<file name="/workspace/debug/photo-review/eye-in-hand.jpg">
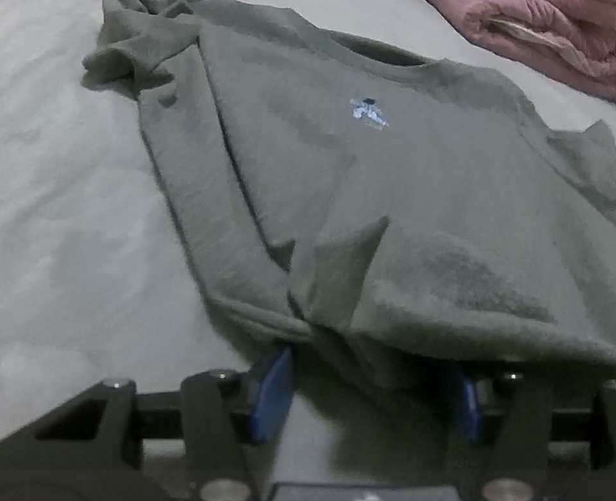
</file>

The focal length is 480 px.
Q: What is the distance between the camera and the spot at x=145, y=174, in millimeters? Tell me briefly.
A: 216 millimetres.
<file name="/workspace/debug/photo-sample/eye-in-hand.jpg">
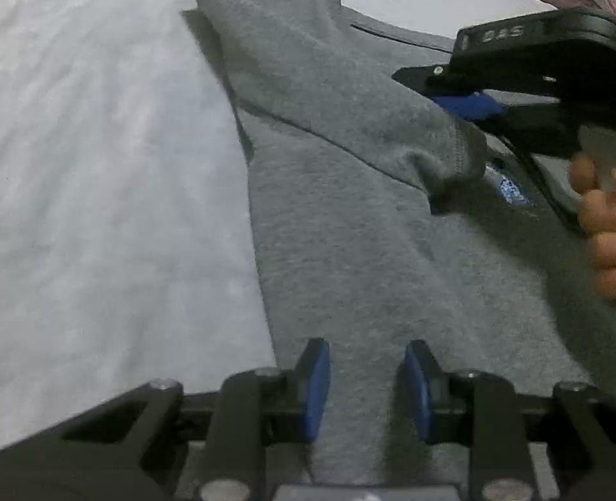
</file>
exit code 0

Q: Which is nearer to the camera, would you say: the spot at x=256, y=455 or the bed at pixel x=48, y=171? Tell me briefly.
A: The spot at x=256, y=455, I think.
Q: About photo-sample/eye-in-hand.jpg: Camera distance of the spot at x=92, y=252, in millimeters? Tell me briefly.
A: Estimated at 161 millimetres.
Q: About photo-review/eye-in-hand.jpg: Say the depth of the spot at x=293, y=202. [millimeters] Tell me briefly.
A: 211 millimetres.
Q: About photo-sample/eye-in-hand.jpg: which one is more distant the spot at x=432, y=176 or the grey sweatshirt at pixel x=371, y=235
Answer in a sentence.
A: My answer is the spot at x=432, y=176.
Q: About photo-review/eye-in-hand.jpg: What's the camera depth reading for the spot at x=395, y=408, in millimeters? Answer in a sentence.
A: It's roughly 151 millimetres from the lens.
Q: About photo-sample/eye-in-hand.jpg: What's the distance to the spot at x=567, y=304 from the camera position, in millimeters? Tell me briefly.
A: 221 millimetres.
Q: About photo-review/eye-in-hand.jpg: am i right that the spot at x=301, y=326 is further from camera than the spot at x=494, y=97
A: no
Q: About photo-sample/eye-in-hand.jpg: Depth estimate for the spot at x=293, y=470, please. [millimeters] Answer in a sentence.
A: It's about 136 millimetres away.
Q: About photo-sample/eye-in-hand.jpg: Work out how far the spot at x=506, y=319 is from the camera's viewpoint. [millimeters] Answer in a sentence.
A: It's roughly 201 millimetres from the lens.
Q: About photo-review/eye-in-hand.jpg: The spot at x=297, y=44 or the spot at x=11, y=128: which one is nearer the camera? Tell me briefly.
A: Going with the spot at x=11, y=128.
